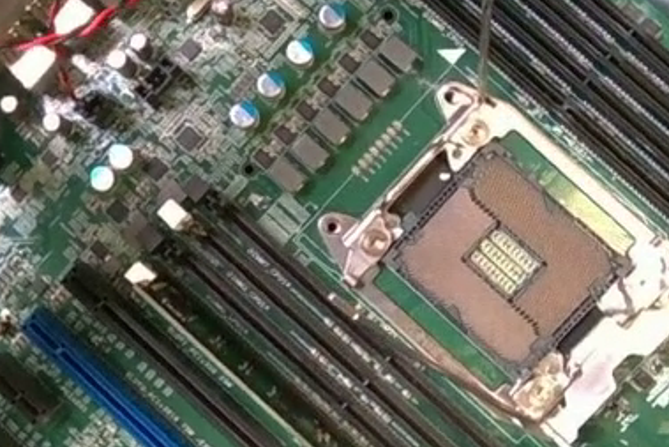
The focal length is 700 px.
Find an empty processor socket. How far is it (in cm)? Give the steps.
Pixel: (511, 257)
Opposite edges: (437, 198), (576, 326)
Size in pixels = √((576 − 437)² + (326 − 198)²) = 189 px
Physical size ≈ 5.9 cm
Depth = focal length × physical size / size in pixels = 700 × 5.9 / 189 = 21.9 cm
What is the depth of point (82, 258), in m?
0.232
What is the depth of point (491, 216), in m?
0.219
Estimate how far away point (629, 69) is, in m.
0.213
